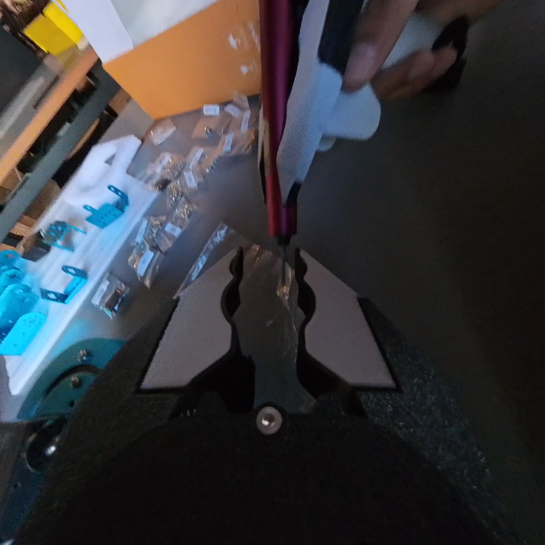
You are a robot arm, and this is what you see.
Roughly how far is the point at [400, 375] from the point at [353, 255] in the actual scene?
=> 11.4 cm.
Camera distance of the point at [353, 255]?
=> 16.8 cm.
Estimate depth: the point at [302, 326].
=> 16.2 cm.
need distance the point at [52, 102] to the point at [326, 455]
=> 123.9 cm.
Need to know the nearer one: the point at [400, 375] or the point at [52, 102].
=> The point at [400, 375].
Estimate how far from the lens the point at [326, 455] is.
=> 4.6 cm.
Relative to the point at [326, 84], how far back does the point at [360, 165] sit?
=> 8.4 cm.
